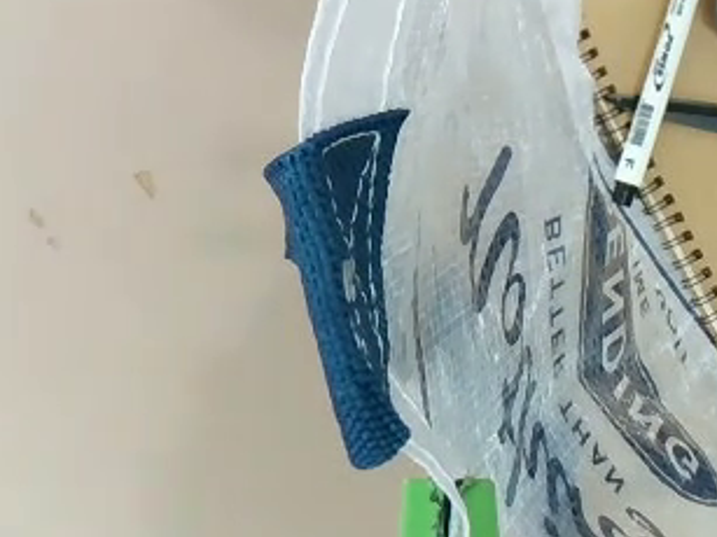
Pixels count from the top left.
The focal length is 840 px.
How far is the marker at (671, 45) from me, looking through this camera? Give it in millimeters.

162

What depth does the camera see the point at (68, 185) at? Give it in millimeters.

378

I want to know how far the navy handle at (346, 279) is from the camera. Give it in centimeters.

12.3

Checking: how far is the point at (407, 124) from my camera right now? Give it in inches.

5.1

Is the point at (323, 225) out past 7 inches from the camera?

no

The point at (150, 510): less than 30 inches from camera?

yes

